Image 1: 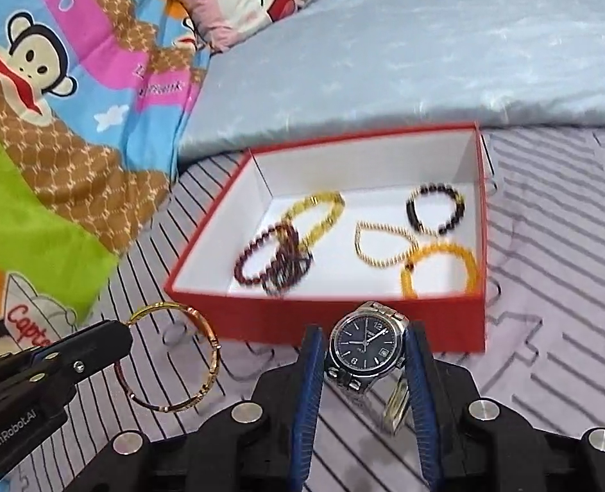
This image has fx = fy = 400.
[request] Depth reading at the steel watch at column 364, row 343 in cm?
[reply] 12.1 cm, roughly.
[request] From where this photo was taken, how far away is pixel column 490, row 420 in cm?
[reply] It's roughly 6.9 cm from the lens.
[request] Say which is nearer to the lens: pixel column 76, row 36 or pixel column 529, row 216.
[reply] Pretty sure it's pixel column 529, row 216.
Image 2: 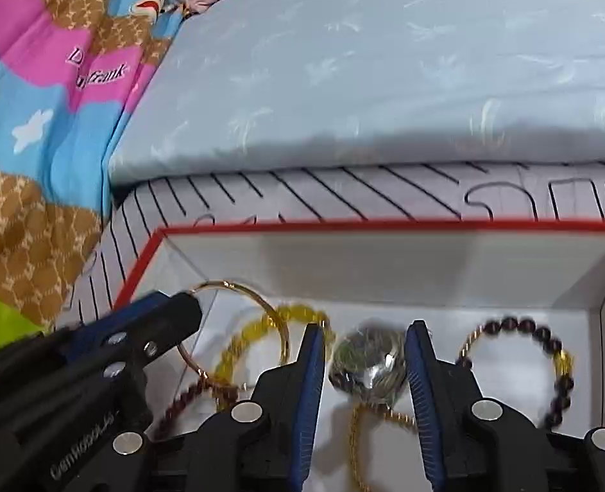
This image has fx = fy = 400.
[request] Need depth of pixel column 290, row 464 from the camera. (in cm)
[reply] Maybe 7.0 cm.
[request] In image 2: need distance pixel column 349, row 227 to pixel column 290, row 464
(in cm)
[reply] ~10.5 cm
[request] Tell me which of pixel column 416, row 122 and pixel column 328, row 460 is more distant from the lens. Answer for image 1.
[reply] Pixel column 416, row 122 sits farther back.
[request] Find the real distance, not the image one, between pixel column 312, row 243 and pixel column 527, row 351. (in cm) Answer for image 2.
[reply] Close to 10.8 cm.
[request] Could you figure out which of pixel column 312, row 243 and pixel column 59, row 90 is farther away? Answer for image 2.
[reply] I think pixel column 59, row 90.
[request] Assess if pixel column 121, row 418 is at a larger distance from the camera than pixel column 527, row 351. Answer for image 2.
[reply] No
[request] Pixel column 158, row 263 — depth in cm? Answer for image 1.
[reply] Looks like 43.2 cm.
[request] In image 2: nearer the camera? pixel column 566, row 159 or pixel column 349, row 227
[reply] Pixel column 349, row 227, it seems.
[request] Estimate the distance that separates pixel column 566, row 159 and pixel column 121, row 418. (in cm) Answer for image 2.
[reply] Approximately 24.5 cm.
